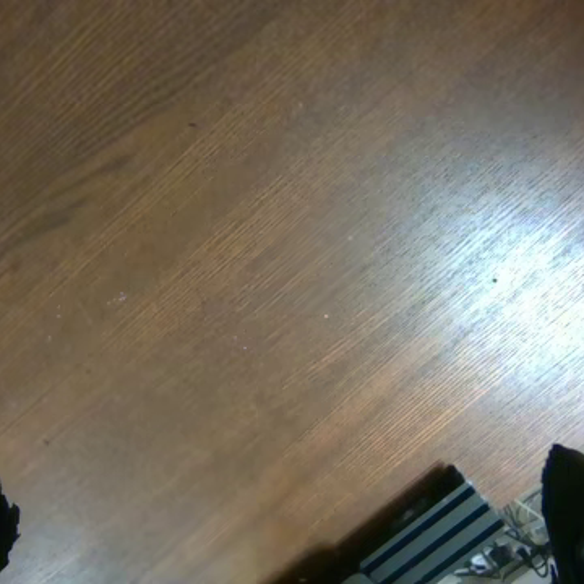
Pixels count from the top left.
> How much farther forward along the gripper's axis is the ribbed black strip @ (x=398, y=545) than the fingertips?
8.2 in.
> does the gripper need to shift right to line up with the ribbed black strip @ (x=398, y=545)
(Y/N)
Y.
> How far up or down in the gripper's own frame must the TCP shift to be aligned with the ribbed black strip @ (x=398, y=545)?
10.5 in down.
